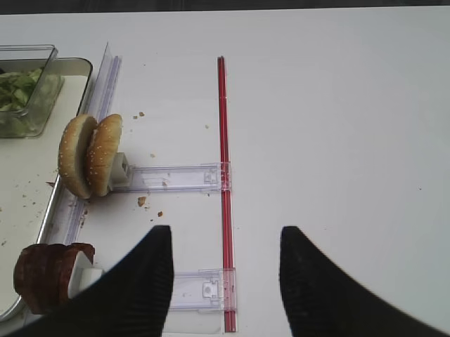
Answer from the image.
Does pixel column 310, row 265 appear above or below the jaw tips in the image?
Below
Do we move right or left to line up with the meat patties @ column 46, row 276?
left
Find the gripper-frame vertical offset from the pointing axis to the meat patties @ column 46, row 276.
4.8 inches down
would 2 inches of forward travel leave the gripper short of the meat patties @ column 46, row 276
Yes
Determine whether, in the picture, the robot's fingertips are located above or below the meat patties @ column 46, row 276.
Above
